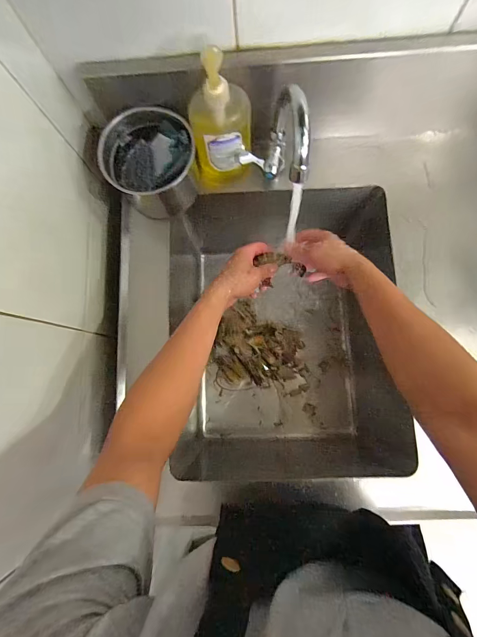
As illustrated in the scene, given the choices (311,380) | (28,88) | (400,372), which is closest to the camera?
(400,372)

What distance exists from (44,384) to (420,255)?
637 mm

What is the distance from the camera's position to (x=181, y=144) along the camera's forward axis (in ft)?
1.77

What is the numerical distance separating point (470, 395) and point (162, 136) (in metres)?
0.57

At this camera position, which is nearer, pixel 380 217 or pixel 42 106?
pixel 42 106

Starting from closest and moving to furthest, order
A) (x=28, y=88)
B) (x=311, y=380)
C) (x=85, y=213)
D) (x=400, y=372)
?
1. (x=400, y=372)
2. (x=28, y=88)
3. (x=85, y=213)
4. (x=311, y=380)

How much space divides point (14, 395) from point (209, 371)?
50.5 centimetres

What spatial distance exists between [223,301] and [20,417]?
0.30 m

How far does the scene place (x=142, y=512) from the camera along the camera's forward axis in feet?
0.89

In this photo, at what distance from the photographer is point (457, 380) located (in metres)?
0.32

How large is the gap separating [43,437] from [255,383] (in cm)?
52.4

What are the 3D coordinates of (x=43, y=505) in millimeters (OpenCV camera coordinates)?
(-269, 257, 444)

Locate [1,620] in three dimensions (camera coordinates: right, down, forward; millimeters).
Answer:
(-131, 167, 179)

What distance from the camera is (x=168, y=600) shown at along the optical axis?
200 millimetres

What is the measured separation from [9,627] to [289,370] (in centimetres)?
73.7

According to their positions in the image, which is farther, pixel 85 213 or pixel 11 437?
pixel 85 213

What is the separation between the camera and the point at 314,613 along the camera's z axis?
21.8 cm

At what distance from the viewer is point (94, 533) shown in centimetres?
24.2

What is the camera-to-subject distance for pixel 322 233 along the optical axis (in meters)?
0.50

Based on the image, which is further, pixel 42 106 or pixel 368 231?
pixel 368 231

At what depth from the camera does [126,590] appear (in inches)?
8.57

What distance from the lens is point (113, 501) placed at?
27.0 cm

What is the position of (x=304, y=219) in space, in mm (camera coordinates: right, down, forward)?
(136, -201, 658)
